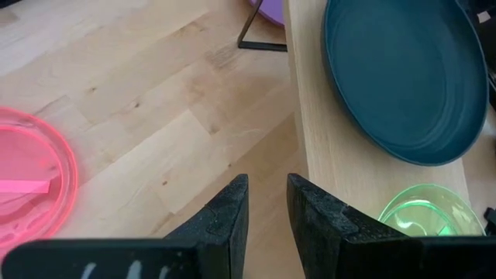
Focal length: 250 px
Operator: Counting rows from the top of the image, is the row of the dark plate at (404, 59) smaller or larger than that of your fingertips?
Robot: smaller
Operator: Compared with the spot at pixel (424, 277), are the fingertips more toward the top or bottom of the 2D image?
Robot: top
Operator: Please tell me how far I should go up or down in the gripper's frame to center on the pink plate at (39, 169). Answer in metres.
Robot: down: 0.065
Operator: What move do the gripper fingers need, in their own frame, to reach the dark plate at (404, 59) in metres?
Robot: right: 0.141; up: 0.048; forward: 0.161
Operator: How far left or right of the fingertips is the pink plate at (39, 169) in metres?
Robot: left: 0.240
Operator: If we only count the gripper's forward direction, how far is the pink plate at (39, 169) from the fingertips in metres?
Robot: 0.145
